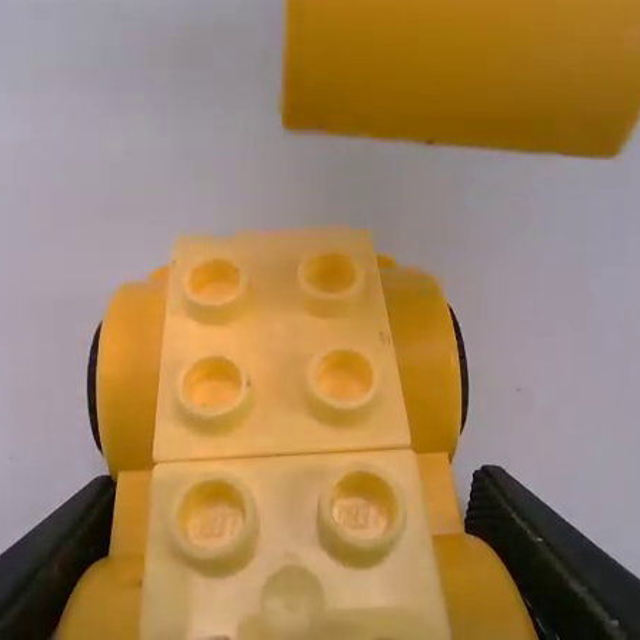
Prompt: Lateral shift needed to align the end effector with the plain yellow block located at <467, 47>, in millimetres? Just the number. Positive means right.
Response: 14

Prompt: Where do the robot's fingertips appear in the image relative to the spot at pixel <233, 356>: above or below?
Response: below

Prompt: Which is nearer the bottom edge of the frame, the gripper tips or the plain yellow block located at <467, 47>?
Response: the gripper tips

